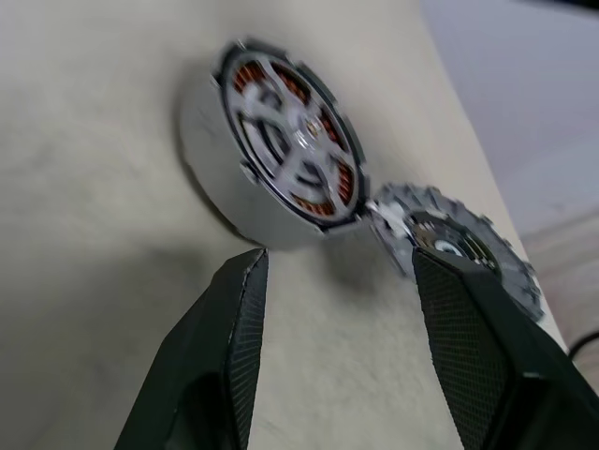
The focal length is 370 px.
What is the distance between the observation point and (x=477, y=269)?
0.252 feet

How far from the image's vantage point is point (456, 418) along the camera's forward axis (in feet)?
0.25

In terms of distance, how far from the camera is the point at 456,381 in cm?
7.4

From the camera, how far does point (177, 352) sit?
63 millimetres

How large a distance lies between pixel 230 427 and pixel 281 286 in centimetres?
5.3

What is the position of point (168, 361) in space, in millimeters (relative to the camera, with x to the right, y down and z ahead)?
(-22, 23, 62)

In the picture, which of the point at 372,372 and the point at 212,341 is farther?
the point at 372,372

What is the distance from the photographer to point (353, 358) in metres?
0.13

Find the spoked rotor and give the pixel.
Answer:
(292,142)

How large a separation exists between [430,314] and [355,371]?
0.05 metres

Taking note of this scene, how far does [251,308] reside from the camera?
0.08 m

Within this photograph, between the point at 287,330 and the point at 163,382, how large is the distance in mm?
53

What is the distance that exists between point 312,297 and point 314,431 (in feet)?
0.14

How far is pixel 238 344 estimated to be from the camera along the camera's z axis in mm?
65

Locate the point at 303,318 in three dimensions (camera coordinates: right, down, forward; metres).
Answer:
(0.001, 0.030, 0.118)

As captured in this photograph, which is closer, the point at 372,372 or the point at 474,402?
the point at 474,402

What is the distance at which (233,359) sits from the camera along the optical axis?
0.202 feet

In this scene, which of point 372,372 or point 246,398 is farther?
point 372,372
